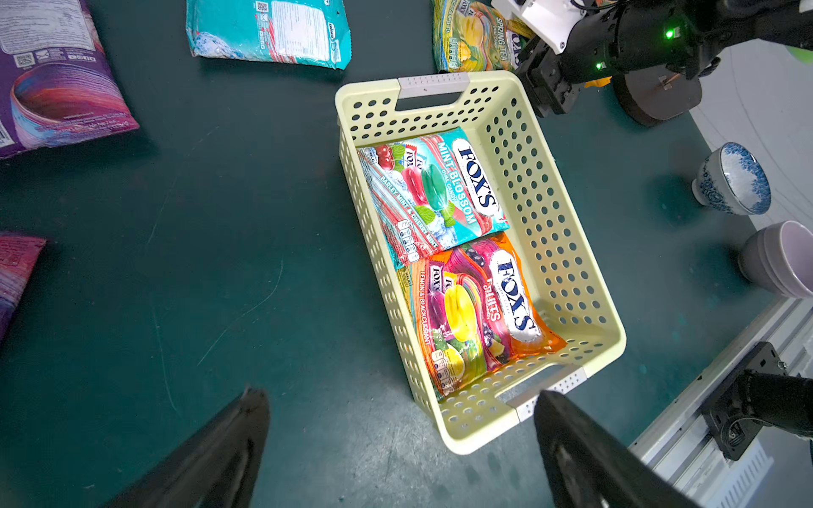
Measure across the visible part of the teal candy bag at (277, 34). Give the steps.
Actual size ~ 16.8 cm
Opposite edges: (187, 34), (349, 34)
Size in the image = 349 - 187 = 162 px
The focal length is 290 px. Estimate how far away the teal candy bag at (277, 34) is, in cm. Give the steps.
Distance = focal length * actual size / size in the image = 290 * 16.8 / 162 = 30.1 cm
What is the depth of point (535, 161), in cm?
31.2
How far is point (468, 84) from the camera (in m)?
0.295
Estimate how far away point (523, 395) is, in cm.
23.8
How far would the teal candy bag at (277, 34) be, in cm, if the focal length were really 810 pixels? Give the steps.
Distance = focal length * actual size / size in the image = 810 * 16.8 / 162 = 84.0 cm
